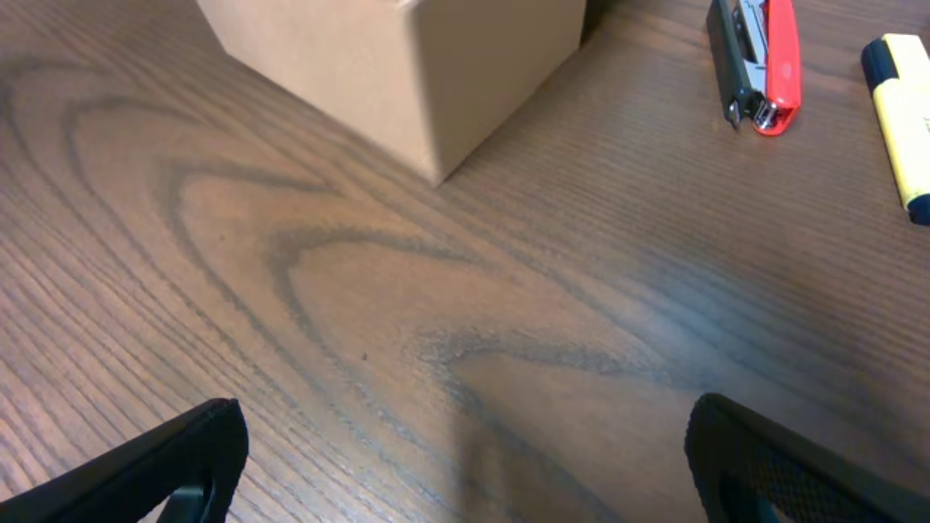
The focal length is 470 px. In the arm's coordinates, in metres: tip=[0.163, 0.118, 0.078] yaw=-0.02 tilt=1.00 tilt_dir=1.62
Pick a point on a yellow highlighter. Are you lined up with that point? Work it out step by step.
Yellow highlighter: at (895, 63)
Going straight down, the gripper lands at: (487, 488)
Offset right in the image ≈ 0.213 m
Offset up in the image ≈ 0.194 m
Image right, in the arm's axes = (cos(yaw), sin(yaw)) = (cos(-0.02), sin(-0.02)) = (1.000, -0.020)
Image up, in the arm's axes = (-sin(yaw), cos(yaw)) = (0.020, 1.000)
Move = offset right × image right + offset up × image up = 0.213 × (1.000, -0.020) + 0.194 × (0.020, 1.000) = (0.217, 0.190) m
New position = tip + move = (0.163, 0.118) + (0.217, 0.190) = (0.380, 0.308) m
Distance to move = √(0.217² + 0.190²) = 0.288 m
Lined up (within 0.02 m)? 0.288 ≥ 0.02, so no
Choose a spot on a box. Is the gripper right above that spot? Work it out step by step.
Box: at (417, 70)
Going straight down, the gripper lands at: (487, 488)
Offset right in the image ≈ -0.021 m
Offset up in the image ≈ 0.143 m
Image right, in the arm's axes = (cos(yaw), sin(yaw)) = (cos(-0.02), sin(-0.02)) = (1.000, -0.020)
Image up, in the arm's axes = (-sin(yaw), cos(yaw)) = (0.020, 1.000)
Move = offset right × image right + offset up × image up = -0.021 × (1.000, -0.020) + 0.143 × (0.020, 1.000) = (-0.018, 0.143) m
New position = tip + move = (0.163, 0.118) + (-0.018, 0.143) = (0.145, 0.261) m
Distance to move = √((-0.018)² + 0.143²) = 0.144 m
Lined up (within 0.02 m)? 0.144 ≥ 0.02, so no
